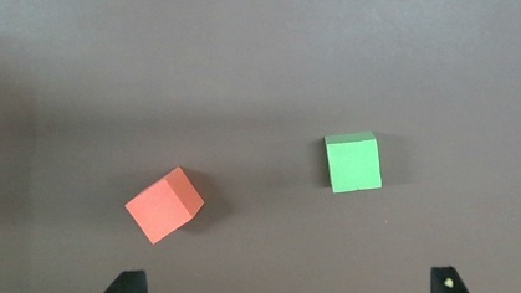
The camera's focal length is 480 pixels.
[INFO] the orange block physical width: 7.7 centimeters
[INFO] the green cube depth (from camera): 56.5 centimeters
